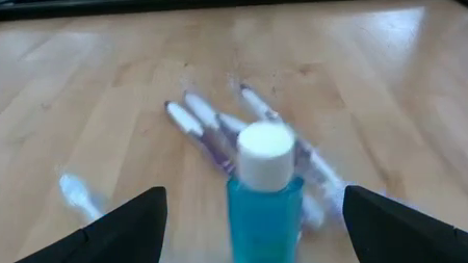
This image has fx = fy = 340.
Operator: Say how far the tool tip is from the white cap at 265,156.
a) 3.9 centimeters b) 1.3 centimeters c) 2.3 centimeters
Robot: c)
